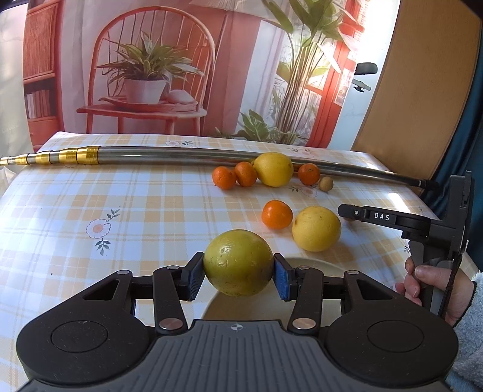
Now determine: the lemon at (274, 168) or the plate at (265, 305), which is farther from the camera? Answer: I think the lemon.
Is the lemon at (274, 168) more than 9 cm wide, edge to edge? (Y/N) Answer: N
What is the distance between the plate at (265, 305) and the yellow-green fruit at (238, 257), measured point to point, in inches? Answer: roughly 3.8 in
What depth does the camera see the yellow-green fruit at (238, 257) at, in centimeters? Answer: Approximately 12.5 cm.
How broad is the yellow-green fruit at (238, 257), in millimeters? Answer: 42 mm, roughly.
